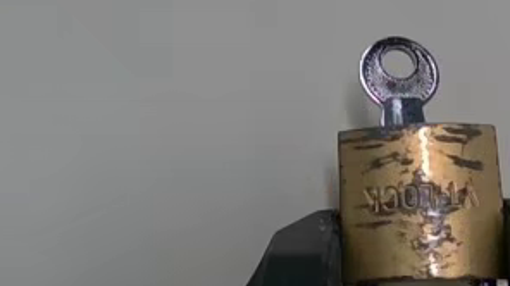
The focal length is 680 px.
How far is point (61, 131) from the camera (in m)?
0.102
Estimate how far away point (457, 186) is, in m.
0.095
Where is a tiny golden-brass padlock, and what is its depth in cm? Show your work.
Position in the image: (419, 183)
Edge pixels: (340, 205), (502, 200)
Apparent size = sqrt((502 - 340)**2 + (205 - 200)**2) = 162 px
True size ~ 2.3 cm
Distance = focal length * true size / apparent size = 680 * 2.3 / 162 = 9.7 cm
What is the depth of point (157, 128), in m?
0.107
